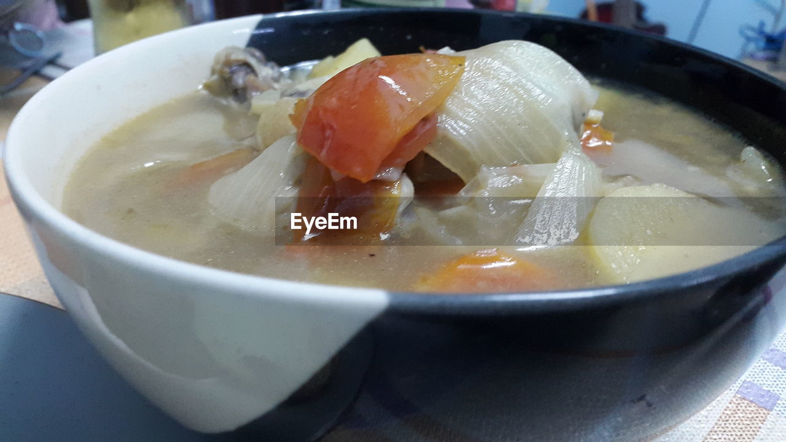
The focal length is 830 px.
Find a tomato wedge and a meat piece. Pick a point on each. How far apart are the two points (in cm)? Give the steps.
Tomato wedge: pixel (376, 112), depth ≈ 19.7 cm
Meat piece: pixel (243, 74), depth ≈ 29.6 cm
Offset in the image plane ≈ 5.6 cm
Depth offset = 29.6 − 19.7 = 9.9 cm
Straight-line distance = √(offset in the image plane² + depth offset²) = √(5.6² + 9.9²) = 11.4 cm
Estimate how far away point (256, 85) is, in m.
0.296
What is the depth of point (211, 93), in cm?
30.6
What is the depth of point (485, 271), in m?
0.197
